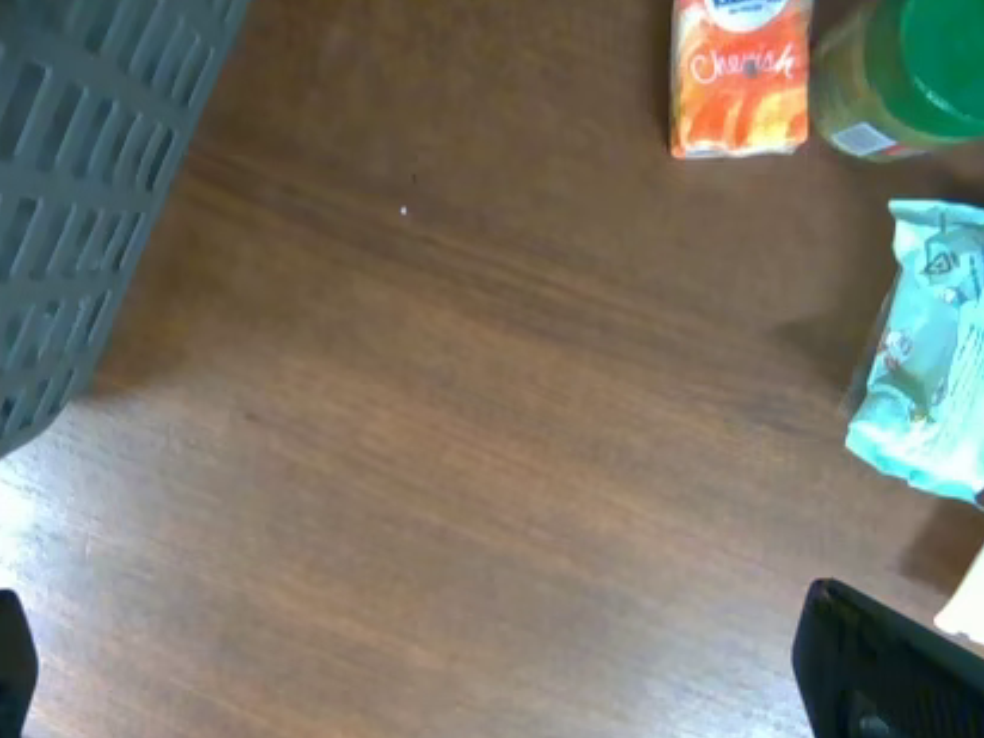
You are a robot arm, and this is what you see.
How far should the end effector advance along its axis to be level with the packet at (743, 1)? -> About 27.7 cm
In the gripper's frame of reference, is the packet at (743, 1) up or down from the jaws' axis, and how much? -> Up by 6.5 cm
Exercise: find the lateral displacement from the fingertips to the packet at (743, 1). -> Right by 13.2 cm
